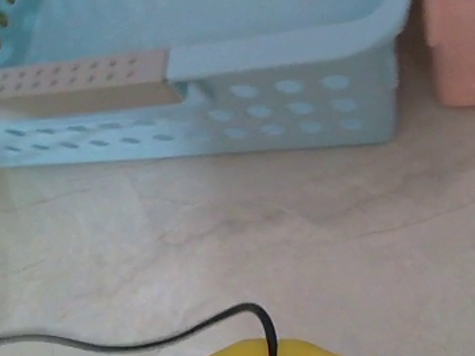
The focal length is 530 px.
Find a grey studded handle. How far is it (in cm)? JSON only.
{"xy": [123, 81], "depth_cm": 14.6}
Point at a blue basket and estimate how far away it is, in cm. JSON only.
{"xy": [60, 6], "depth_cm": 29.1}
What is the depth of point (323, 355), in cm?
8.3
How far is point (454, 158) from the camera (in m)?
0.196
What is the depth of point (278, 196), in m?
0.211
